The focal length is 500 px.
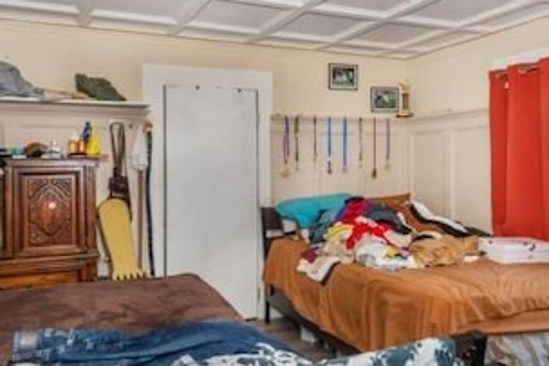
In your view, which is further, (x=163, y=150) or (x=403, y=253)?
(x=163, y=150)

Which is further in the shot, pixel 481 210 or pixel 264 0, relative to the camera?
pixel 481 210

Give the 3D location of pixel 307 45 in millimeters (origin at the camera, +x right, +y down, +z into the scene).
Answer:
(295, -1215, 4357)

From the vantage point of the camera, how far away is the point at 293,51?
4.45 meters

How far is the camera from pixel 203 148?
4.14 meters

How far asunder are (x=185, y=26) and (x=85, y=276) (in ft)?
6.32

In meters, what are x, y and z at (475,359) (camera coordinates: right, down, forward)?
(0.46, 0.40, 1.16)

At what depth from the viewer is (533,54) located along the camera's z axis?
349 cm

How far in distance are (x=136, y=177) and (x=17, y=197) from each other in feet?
3.32

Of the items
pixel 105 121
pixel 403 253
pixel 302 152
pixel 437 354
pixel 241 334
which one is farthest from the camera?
pixel 302 152

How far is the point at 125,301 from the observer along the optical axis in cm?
214

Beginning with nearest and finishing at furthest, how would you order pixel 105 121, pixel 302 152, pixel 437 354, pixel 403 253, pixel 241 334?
pixel 437 354 → pixel 241 334 → pixel 403 253 → pixel 105 121 → pixel 302 152

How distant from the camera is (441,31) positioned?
3.86m

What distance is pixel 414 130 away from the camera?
482 centimetres

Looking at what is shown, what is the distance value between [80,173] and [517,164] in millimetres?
3007

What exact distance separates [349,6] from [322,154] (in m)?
1.62

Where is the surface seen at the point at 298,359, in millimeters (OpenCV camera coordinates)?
(63, 453, 1308)

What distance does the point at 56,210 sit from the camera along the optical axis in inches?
127

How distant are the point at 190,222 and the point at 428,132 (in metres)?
2.33

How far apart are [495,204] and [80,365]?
3262 mm

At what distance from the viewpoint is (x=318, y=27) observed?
379 centimetres

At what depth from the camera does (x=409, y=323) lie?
2522 mm

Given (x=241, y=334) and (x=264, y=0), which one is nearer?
(x=241, y=334)
